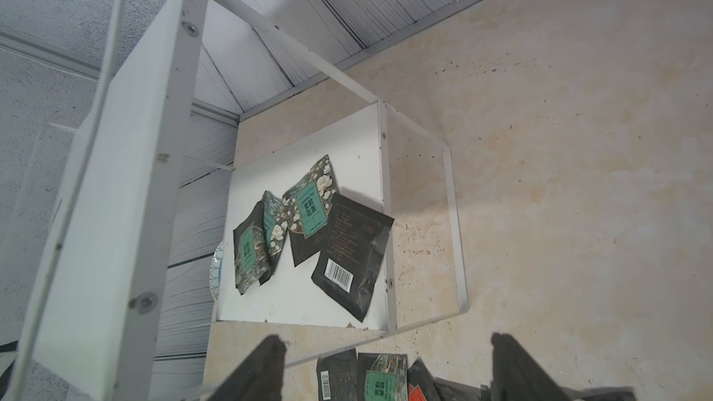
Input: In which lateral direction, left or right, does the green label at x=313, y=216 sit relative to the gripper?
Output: left
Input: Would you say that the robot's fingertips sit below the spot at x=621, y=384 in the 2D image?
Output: no
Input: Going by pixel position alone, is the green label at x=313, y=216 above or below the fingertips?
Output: above
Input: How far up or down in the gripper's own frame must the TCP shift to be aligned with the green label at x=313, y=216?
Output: 9.7 cm down
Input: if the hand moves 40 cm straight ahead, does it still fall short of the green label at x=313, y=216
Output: no
